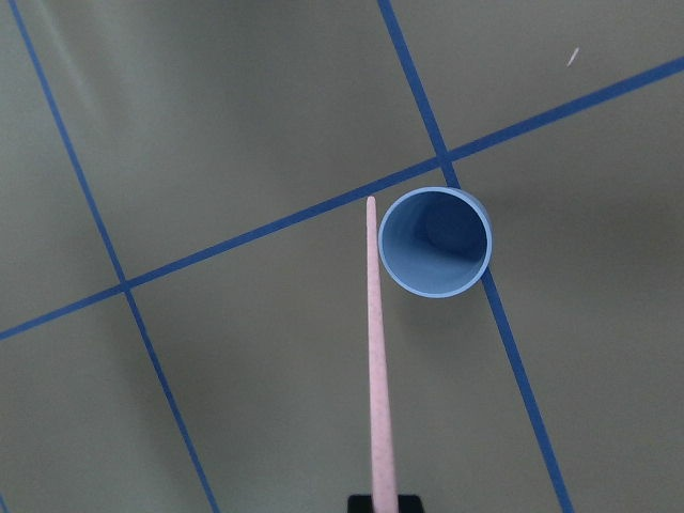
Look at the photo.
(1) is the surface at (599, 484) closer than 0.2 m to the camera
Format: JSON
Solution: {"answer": false}
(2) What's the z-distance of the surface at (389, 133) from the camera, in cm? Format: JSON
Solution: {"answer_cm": 44.5}
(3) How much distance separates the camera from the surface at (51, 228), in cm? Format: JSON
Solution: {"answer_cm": 61.4}
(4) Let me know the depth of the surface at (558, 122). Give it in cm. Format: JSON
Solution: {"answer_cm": 39.7}
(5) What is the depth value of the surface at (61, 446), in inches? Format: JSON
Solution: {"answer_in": 27.0}
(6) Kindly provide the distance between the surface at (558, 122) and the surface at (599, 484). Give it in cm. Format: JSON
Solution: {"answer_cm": 31.9}
